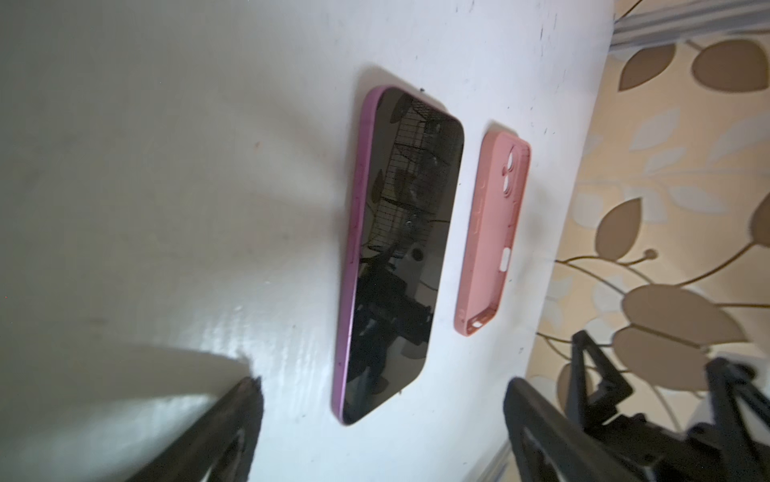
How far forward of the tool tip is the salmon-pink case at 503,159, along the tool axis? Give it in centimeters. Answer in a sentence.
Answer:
Only counting the approach direction, the salmon-pink case at 503,159 is forward of the fingertip plane by 15.9 cm.
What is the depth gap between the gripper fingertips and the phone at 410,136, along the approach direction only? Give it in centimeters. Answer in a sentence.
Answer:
Only counting the approach direction, the phone at 410,136 is forward of the fingertip plane by 7.1 cm.
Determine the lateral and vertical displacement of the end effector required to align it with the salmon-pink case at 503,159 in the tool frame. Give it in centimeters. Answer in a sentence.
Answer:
To center the salmon-pink case at 503,159 on the tool axis, the gripper moves 9.7 cm to the right and 4.4 cm up.
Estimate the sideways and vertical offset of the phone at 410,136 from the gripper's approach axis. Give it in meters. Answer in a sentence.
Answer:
The sideways and vertical offset from the gripper's axis to the phone at 410,136 is 0.012 m to the right and 0.072 m up.
